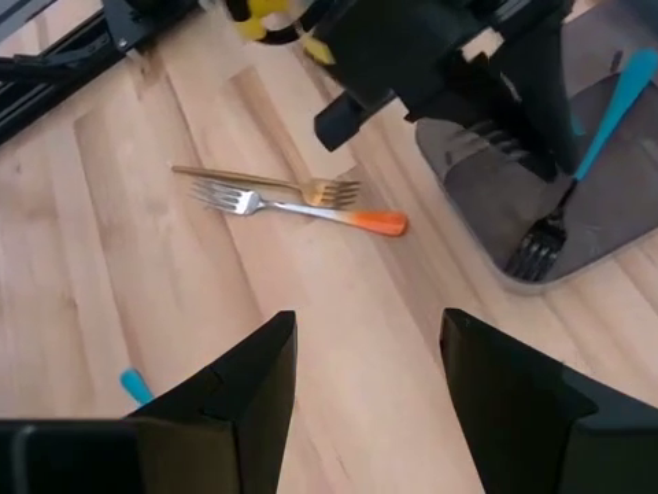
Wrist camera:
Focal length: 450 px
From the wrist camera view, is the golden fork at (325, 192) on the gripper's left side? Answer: Yep.
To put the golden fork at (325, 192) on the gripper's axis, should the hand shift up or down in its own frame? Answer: down
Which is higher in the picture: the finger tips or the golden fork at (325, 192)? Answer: The golden fork at (325, 192).
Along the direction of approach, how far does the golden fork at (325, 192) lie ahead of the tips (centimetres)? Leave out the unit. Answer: 29.2
